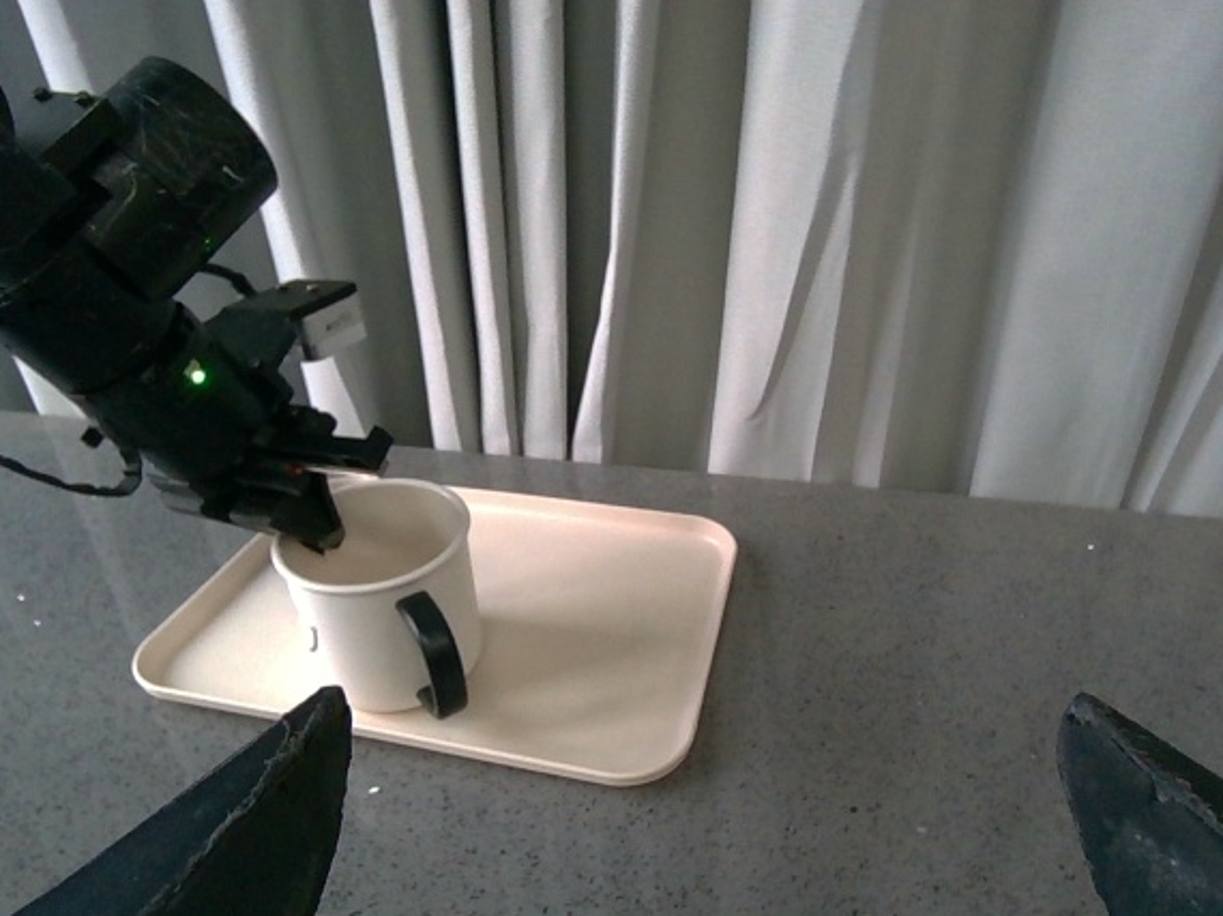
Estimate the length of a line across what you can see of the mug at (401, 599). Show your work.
Physical size ≈ 8.2 cm
Opposite edges: (298, 610), (475, 592)
Size in the image = √((475 - 298)² + (610 - 592)²) = 178 px
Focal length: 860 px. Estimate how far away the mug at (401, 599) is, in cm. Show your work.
Distance from the camera = focal length × physical size / size in the image = 860 × 8.2 / 178 = 39.6 cm
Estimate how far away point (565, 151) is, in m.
0.53
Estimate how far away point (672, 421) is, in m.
0.64
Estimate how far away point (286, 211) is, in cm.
57.3
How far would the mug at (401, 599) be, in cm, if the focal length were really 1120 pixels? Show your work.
Distance from the camera = focal length × physical size / size in the image = 1120 × 8.2 / 178 = 51.6 cm
